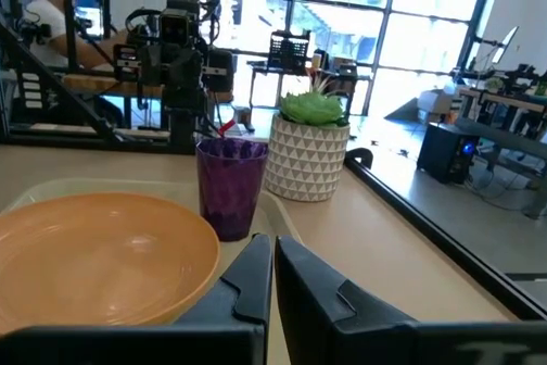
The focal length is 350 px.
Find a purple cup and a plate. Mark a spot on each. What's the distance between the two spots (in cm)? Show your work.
Purple cup: at (220, 190), depth ≈ 42.7 cm
Plate: at (102, 259), depth ≈ 40.0 cm
Gap in the image plane ≈ 15.4 cm
Depth gap = 42.7 − 40.0 = 2.7 cm
Total distance = √(gap in the image plane² + depth gap²) = √(15.4² + 2.7²) = 15.6 cm
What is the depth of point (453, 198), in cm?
346.5
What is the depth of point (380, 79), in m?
5.24
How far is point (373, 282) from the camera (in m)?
0.42
